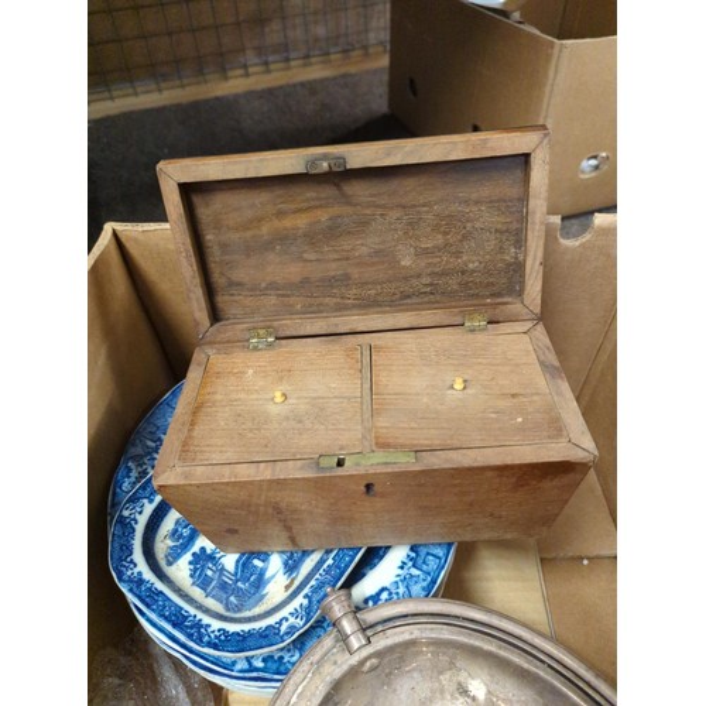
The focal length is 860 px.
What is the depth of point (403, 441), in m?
0.566
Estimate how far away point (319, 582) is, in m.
0.619
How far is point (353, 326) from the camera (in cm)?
64.4
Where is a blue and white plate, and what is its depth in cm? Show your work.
Location: (219, 572)
Edge pixels: (112, 535), (437, 595)
Size in pixels = √((437 − 112)² + (595 − 535)²) = 330 px
Actual size ≈ 24.2 cm
Depth = focal length × actual size ÷ size in pixels = 860 × 24.2 ÷ 330 = 63.1 cm
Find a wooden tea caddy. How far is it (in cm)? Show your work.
Location: (370, 345)
Edge pixels: (362, 146), (374, 544)
Size in pixels = √((374 − 362)² + (544 − 146)²) = 398 px
Actual size ≈ 27.9 cm
Depth = focal length × actual size ÷ size in pixels = 860 × 27.9 ÷ 398 = 60.3 cm
